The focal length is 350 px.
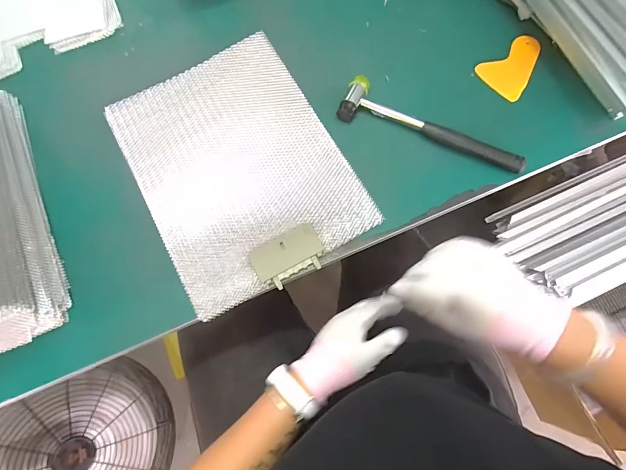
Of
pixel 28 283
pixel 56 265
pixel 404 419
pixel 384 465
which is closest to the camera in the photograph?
pixel 384 465

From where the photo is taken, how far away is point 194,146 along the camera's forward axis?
47.8cm

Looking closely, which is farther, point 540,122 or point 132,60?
point 132,60

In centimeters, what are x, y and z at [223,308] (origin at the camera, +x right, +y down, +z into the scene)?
(-10.6, 8.7, 42.0)

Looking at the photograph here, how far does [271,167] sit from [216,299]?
180 millimetres

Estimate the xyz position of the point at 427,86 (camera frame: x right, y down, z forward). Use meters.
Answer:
(0.159, -0.206, 0.492)

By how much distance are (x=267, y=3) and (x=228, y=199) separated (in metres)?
0.317

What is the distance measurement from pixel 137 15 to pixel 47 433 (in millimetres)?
850

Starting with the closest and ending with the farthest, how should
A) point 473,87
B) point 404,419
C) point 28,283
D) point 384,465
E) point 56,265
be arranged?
point 384,465
point 404,419
point 28,283
point 56,265
point 473,87

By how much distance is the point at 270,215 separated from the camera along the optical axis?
44.7 centimetres

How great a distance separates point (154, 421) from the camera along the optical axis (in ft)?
3.004

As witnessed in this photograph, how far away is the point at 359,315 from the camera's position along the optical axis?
44.0 cm

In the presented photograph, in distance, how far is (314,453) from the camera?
0.933ft

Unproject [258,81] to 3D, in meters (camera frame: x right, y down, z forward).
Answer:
(-0.076, -0.215, 0.496)

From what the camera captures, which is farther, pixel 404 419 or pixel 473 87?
pixel 473 87

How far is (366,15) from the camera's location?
1.720ft

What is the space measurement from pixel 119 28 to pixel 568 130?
2.167ft

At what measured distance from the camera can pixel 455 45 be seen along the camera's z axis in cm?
49.9

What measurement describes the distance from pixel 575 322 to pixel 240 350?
0.440m

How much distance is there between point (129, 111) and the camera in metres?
0.491

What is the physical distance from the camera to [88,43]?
1.748ft

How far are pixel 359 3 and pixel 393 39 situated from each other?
8.9 cm

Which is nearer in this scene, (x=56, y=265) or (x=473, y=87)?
(x=56, y=265)
